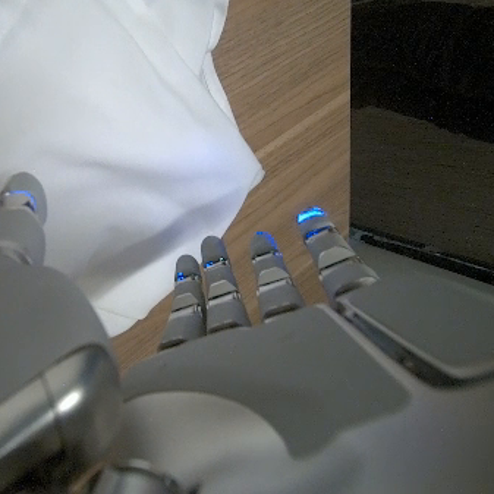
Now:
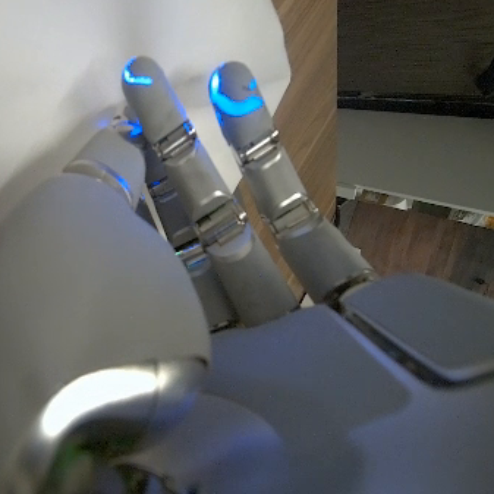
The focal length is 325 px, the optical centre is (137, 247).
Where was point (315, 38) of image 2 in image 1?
[324, 165]
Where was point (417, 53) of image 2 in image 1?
[488, 222]
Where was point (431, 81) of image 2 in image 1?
out of view
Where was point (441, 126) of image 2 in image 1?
out of view
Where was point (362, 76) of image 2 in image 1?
[427, 230]
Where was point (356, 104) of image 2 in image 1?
[419, 255]
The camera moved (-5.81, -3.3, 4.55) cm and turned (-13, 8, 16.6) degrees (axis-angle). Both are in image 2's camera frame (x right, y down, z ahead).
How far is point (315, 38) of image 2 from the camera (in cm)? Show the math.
Same point in image 1: (324, 165)
Lens distortion: small, but non-square pixels can throw off triangulation
Estimated depth ≈ 32.4 cm
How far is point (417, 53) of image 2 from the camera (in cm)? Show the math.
Same point in image 1: (488, 222)
Lens distortion: small, but non-square pixels can throw off triangulation
Estimated depth ≈ 133.0 cm
